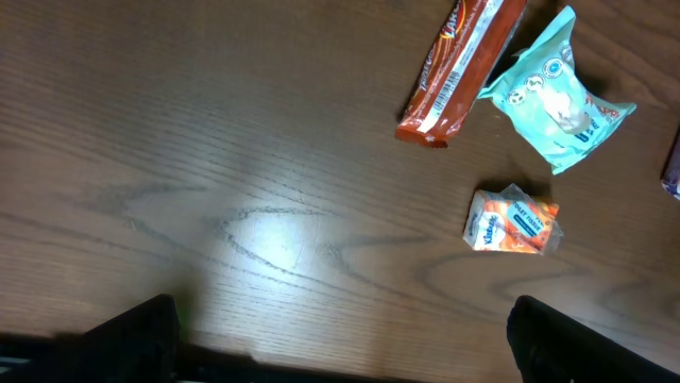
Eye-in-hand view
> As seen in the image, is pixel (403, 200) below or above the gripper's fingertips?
Pixel (403, 200) appears above the gripper's fingertips in the image.
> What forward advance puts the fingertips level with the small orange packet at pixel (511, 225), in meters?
Something like 0.198 meters.
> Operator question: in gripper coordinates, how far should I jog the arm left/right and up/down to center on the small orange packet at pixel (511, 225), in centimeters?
Move the gripper 15.5 centimeters right and 9.3 centimeters down.
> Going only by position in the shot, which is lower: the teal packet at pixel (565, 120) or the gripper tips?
The gripper tips are lower in the shot.
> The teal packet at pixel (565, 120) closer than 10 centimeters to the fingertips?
No.
